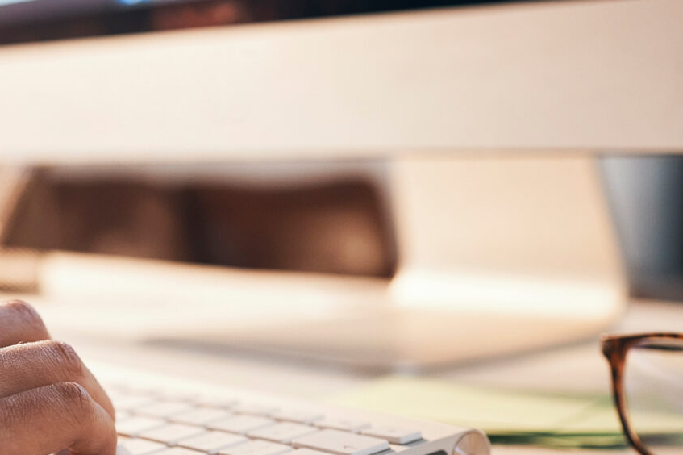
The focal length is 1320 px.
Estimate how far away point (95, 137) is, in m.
0.655
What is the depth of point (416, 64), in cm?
52.8
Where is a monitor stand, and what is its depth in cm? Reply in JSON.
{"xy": [438, 290], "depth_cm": 68.0}
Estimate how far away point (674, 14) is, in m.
0.459
